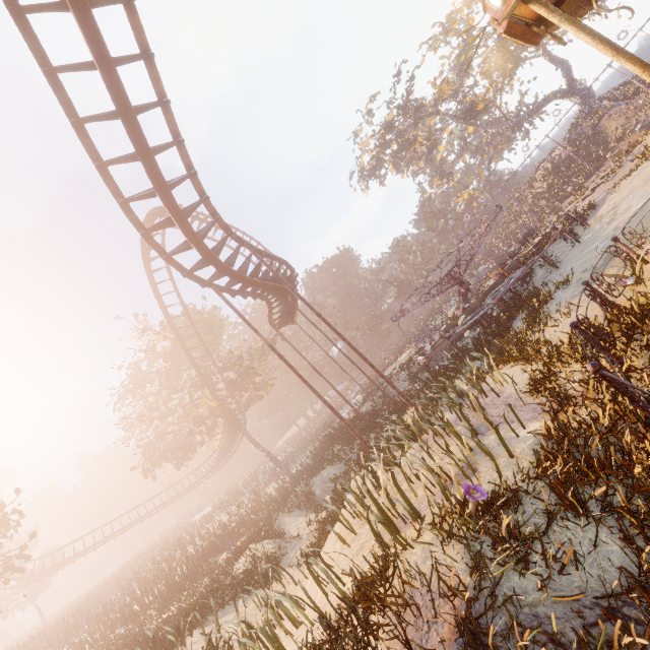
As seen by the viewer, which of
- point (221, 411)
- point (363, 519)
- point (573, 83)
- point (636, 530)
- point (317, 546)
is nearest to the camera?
point (636, 530)

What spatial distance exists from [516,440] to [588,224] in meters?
15.8

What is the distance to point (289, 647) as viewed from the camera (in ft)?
22.4

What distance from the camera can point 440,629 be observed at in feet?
12.0

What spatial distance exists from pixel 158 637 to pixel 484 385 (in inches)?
628

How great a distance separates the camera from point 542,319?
10320mm

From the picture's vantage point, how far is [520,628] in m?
3.33

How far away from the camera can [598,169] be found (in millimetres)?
33750

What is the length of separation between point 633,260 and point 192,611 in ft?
59.5

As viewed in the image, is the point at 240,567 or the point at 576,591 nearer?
the point at 576,591

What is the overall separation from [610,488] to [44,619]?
195ft

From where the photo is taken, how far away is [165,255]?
10188mm

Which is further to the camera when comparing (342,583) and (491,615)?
(342,583)

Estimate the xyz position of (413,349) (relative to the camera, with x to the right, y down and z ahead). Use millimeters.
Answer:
(9869, 2763, 36094)

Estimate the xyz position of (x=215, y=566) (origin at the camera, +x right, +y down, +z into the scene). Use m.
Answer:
(-6.10, 13.48, 18.16)

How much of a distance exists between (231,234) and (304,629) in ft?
35.1

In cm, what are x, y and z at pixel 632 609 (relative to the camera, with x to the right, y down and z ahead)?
(295, 274, 312)

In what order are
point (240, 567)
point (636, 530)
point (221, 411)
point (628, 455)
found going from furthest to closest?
point (221, 411) → point (240, 567) → point (628, 455) → point (636, 530)

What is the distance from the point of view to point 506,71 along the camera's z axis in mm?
40656

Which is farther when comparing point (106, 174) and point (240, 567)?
point (240, 567)

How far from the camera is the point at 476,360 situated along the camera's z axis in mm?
14695

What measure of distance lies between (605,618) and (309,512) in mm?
15048

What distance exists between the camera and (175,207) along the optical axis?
29.3ft
